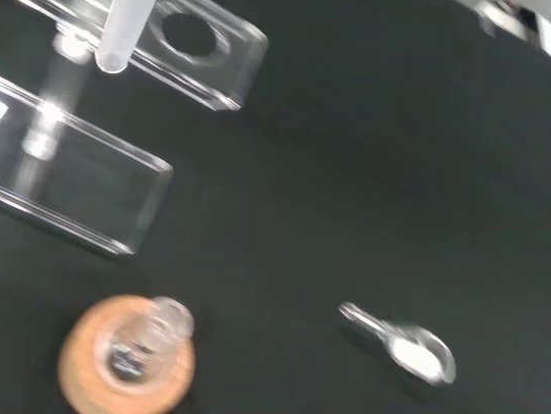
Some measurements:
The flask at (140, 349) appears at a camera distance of 38.0 centimetres.
